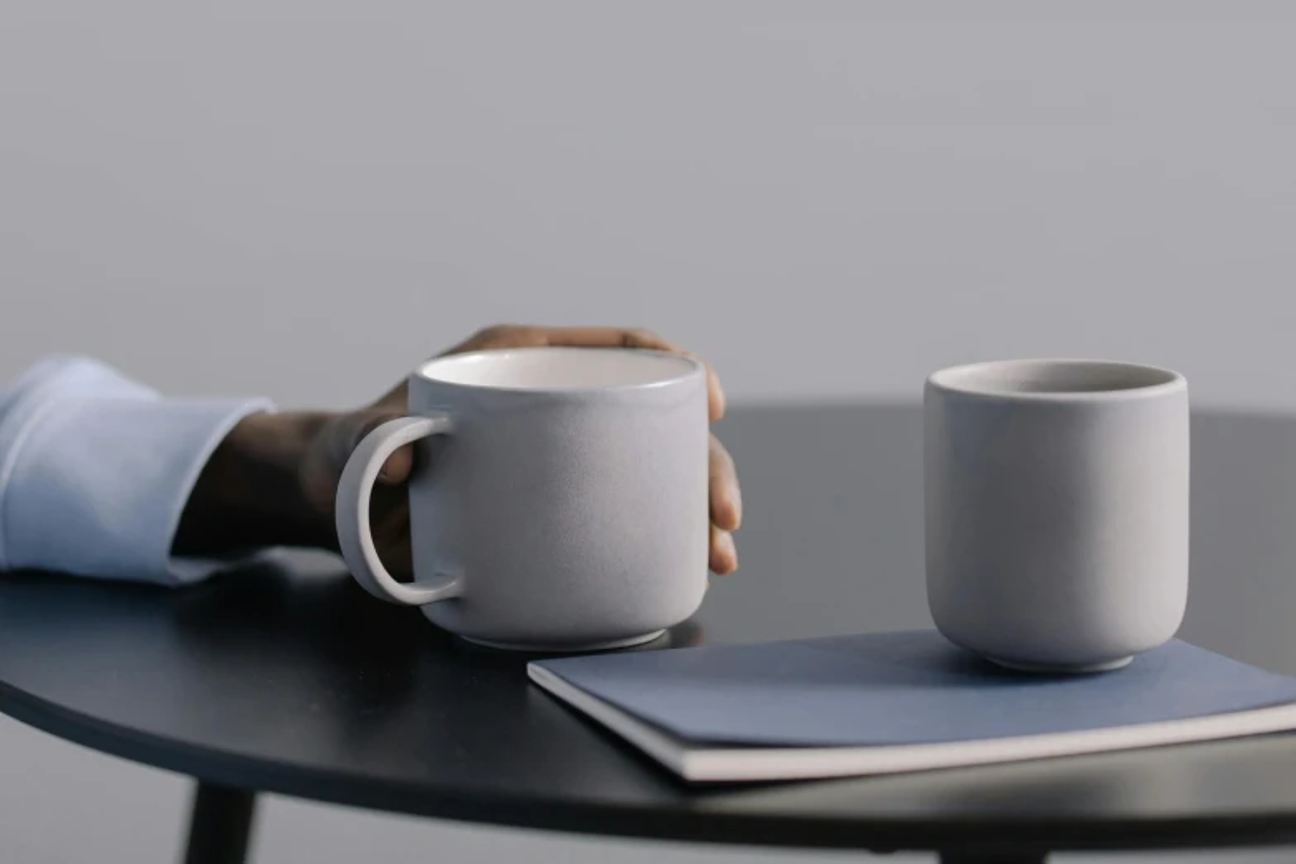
- closer to viewer the surface at [83, 512] vs the second white mug seen at [1056, 510]: the second white mug seen at [1056, 510]
- the white ceramic mug seen at [545, 497] depth value: 34 in
- 3D dist the white ceramic mug seen at [545, 497] to the second white mug seen at [1056, 510]: 6 in
- the surface at [1103, 657] z distance from camera: 33 in
- camera range to the surface at [1210, 727]: 31 in
- the surface at [1053, 467] depth value: 32 in
- the surface at [1210, 727] ↔ the surface at [83, 512] distance: 17 in
